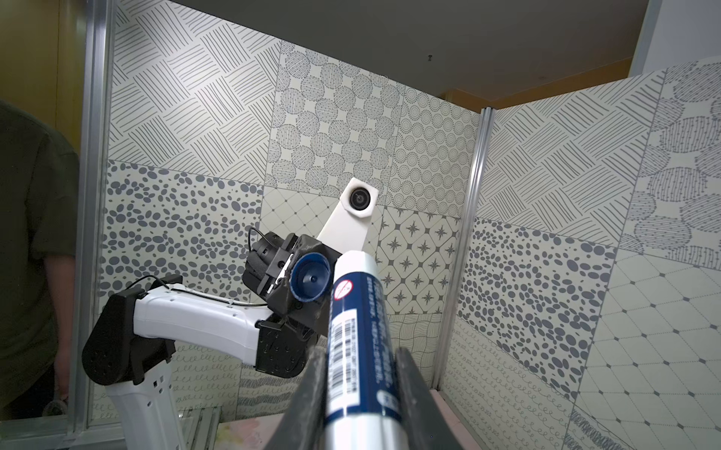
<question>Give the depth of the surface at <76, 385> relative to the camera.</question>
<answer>0.565 m</answer>
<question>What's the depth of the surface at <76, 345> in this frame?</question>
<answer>0.550 m</answer>
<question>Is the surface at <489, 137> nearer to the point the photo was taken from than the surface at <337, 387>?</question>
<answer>no</answer>
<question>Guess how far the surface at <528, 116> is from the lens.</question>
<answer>0.718 m</answer>
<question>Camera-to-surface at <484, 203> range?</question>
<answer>0.838 m</answer>
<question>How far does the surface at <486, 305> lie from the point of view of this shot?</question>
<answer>0.797 m</answer>
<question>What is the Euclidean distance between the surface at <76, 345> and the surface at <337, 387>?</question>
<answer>0.800 m</answer>
